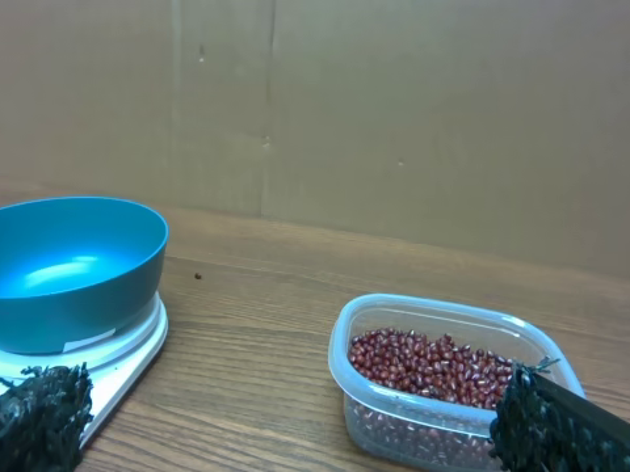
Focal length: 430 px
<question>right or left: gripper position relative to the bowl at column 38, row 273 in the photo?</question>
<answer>right</answer>
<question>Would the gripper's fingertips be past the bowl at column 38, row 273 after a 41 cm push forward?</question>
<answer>Yes</answer>
